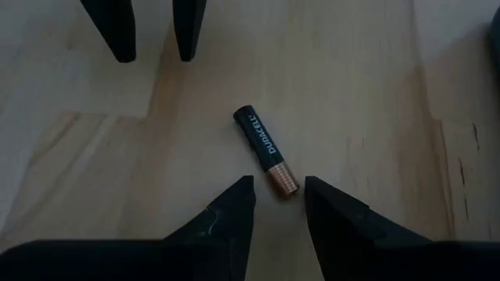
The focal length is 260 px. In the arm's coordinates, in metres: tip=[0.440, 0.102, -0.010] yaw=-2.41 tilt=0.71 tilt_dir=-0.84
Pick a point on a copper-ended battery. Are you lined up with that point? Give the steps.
Copper-ended battery: at (262, 145)
Where the gripper would land, going straight down: (277, 185)
Gap right in the picture: about -0.006 m
Gap up in the picture: about 0.015 m
Picture right, in the arm's axes = (cos(yaw), sin(yaw)) = (cos(-2.41), sin(-2.41)) = (-0.744, -0.668)
Picture up, in the arm's axes = (-sin(yaw), cos(yaw)) = (0.668, -0.744)
Move = gap right * picture right + gap up * picture up = -0.006 * (-0.744, -0.668) + 0.015 * (0.668, -0.744) = (0.014, -0.007) m
Goal = tip + move = (0.440, 0.102) + (0.014, -0.007) = (0.454, 0.095) m
Distance to move = sqrt(0.014^2 + (-0.007)^2) = 0.016 m
Lined up (within 0.02 m)? 0.016 < 0.02, so yes
